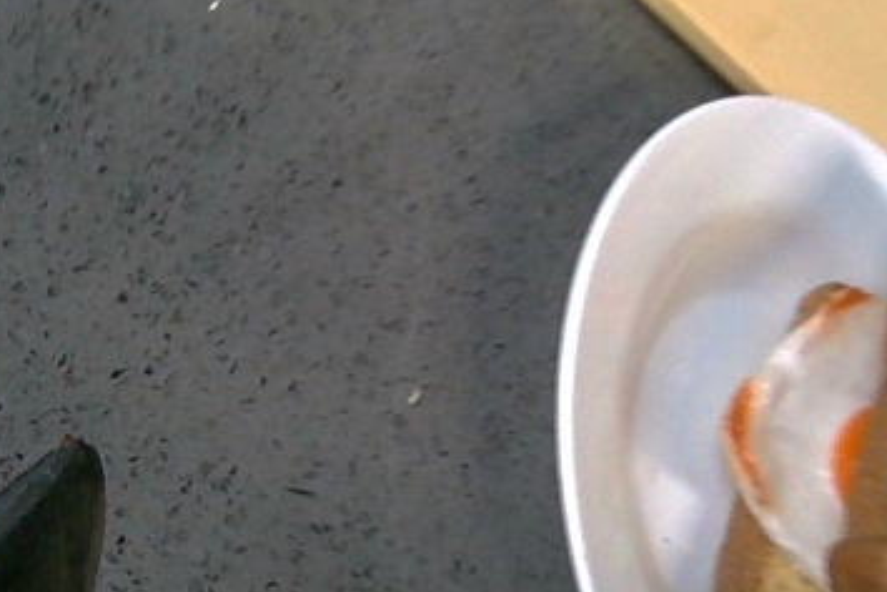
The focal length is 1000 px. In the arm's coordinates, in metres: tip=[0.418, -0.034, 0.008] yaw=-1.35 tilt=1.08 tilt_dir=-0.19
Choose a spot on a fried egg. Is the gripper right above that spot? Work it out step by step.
Fried egg: pixel (800, 415)
Going straight down, the gripper lands at: (111, 570)
Error right in the image ≈ 0.157 m
Error up in the image ≈ 0.047 m
Image right, in the arm's axes = (cos(yaw), sin(yaw)) = (cos(-1.35), sin(-1.35)) = (0.219, -0.976)
Image up, in the arm's axes = (-sin(yaw), cos(yaw)) = (0.976, 0.219)
Move = error right × image right + error up × image up = 0.157 × (0.219, -0.976) + 0.047 × (0.976, 0.219) = (0.080, -0.143) m
Target = tip + move = (0.418, -0.034) + (0.080, -0.143) = (0.498, -0.177) m
Length of the move = √(0.080² + (-0.143)²) = 0.164 m
Lined up (within 0.02 m)? 0.164 ≥ 0.02, so no
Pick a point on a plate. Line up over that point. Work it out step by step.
Plate: pixel (755, 201)
Going straight down, the gripper lands at: (111, 570)
Error right in the image ≈ 0.150 m
Error up in the image ≈ 0.105 m
Image right, in the arm's axes = (cos(yaw), sin(yaw)) = (cos(-1.35), sin(-1.35)) = (0.219, -0.976)
Image up, in the arm's axes = (-sin(yaw), cos(yaw)) = (0.976, 0.219)
Move = error right × image right + error up × image up = 0.150 × (0.219, -0.976) + 0.105 × (0.976, 0.219) = (0.135, -0.123) m
Target = tip + move = (0.418, -0.034) + (0.135, -0.123) = (0.553, -0.157) m
Length of the move = √(0.135² + (-0.123)²) = 0.183 m
Lined up before moving (within 0.02 m)? 0.183 ≥ 0.02, so no
